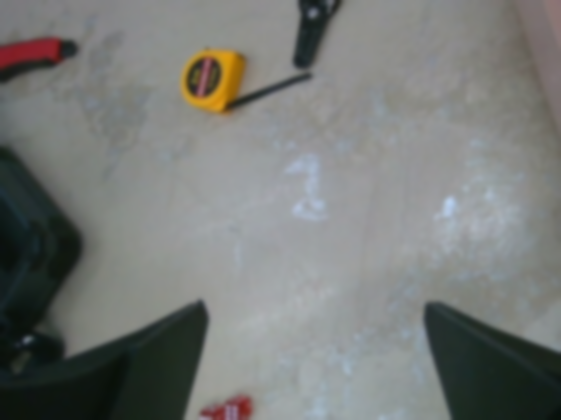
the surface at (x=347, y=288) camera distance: 12.0 inches
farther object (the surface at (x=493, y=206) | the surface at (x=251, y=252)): The surface at (x=251, y=252)
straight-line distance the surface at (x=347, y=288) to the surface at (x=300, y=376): 3.4 inches
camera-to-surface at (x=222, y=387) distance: 13.8 inches
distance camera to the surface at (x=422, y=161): 11.3 inches
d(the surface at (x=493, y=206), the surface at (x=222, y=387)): 11.0 inches
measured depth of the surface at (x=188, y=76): 14.8 inches
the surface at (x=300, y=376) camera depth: 12.5 inches
